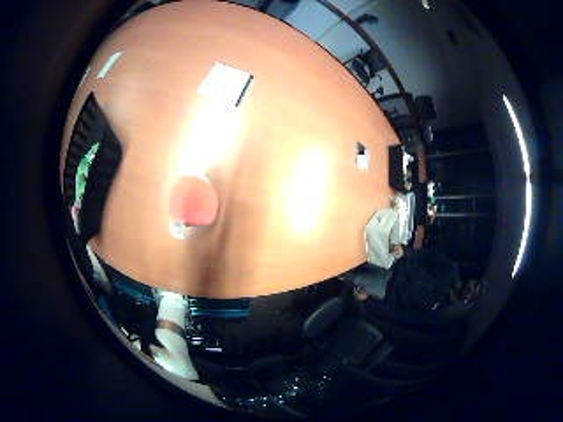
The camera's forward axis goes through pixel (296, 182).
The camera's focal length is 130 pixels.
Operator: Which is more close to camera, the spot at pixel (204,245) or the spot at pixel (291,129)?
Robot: spot at pixel (204,245)
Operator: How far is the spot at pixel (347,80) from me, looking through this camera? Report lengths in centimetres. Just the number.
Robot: 76.7
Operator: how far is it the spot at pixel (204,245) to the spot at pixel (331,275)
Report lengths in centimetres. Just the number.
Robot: 58.3
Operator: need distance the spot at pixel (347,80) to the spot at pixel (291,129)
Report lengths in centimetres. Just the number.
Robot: 71.6
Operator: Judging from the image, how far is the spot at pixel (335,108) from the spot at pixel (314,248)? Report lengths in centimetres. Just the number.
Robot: 69.9
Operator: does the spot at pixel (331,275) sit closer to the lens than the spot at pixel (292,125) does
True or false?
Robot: False.
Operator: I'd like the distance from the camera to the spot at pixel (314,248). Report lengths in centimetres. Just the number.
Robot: 50.4
